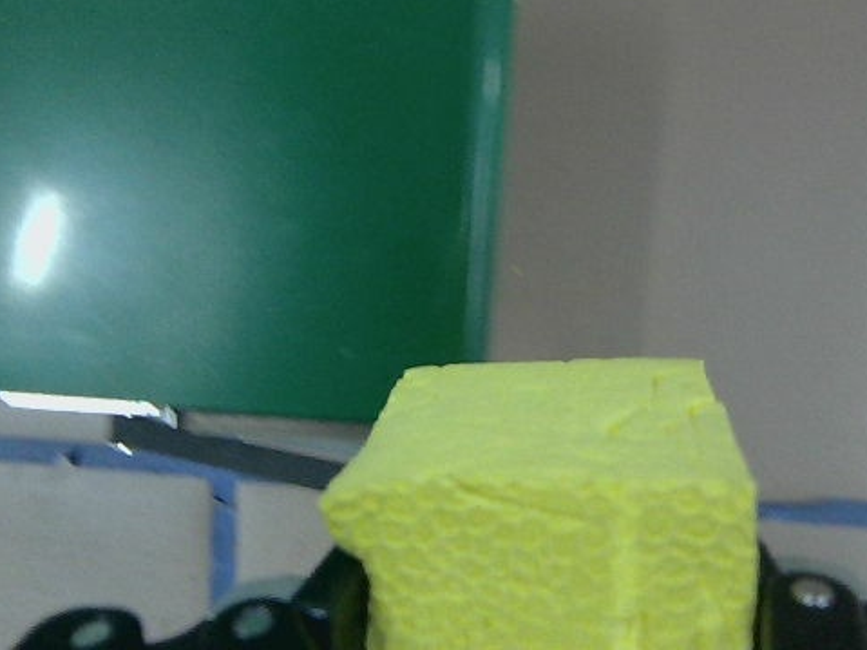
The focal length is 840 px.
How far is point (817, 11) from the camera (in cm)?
27.6
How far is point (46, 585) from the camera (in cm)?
32.3
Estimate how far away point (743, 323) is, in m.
0.28
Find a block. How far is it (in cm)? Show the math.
Pixel: (543, 504)
Edges: (321, 504), (753, 504)
Apparent span = 753 - 321 = 432 px
Physical span ≈ 6.3 cm
Depth = focal length · physical span / apparent span = 840 · 6.3 / 432 = 12.2 cm
